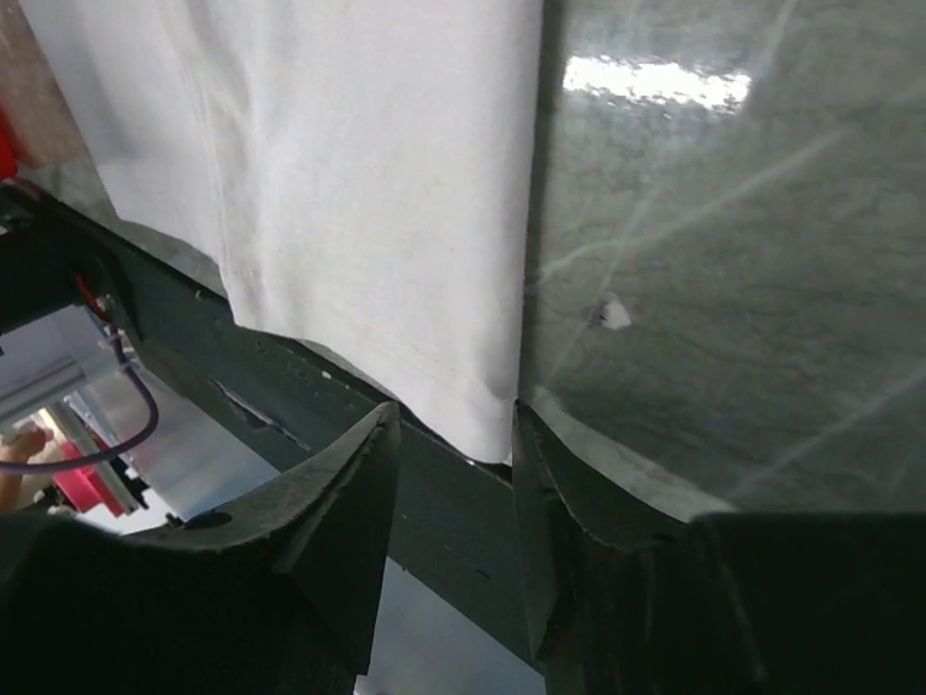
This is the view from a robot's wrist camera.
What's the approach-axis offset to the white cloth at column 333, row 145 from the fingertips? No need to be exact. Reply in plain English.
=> The forward distance from the fingertips along the approach axis to the white cloth at column 333, row 145 is 6 cm.
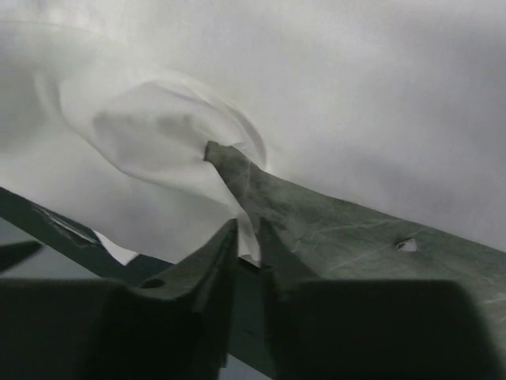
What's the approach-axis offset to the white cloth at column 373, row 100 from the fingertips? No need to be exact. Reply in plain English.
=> The forward distance from the fingertips along the approach axis to the white cloth at column 373, row 100 is 2 cm.
